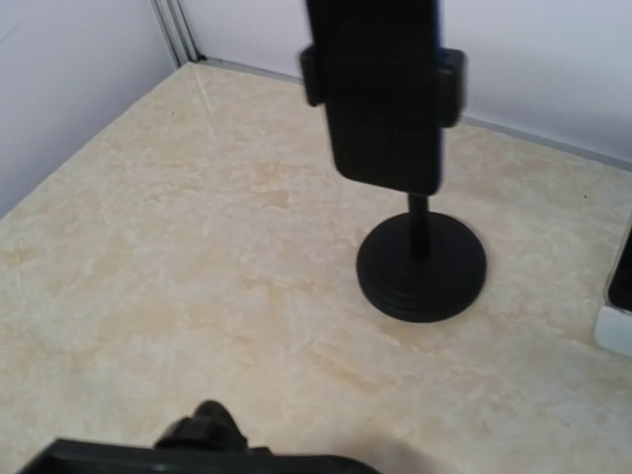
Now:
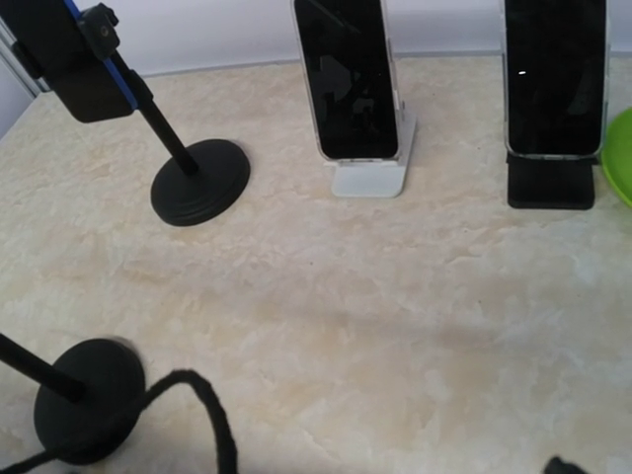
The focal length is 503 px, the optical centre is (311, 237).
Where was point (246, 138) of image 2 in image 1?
[477, 223]
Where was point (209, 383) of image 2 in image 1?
out of view
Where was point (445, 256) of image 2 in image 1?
out of view
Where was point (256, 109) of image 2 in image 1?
[487, 186]
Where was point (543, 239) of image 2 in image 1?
out of view
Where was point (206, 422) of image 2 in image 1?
out of view
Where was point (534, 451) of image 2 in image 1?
out of view
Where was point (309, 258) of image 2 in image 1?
[563, 416]
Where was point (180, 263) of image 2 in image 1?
[394, 369]
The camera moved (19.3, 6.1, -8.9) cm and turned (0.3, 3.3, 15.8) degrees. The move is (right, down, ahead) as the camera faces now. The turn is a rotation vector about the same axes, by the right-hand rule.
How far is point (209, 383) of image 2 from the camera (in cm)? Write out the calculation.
In image 1: out of view, so can't triangulate
Estimated depth ≈ 38.4 cm
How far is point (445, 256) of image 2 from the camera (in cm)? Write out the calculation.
In image 1: out of view, so can't triangulate
Estimated depth ≈ 38.7 cm
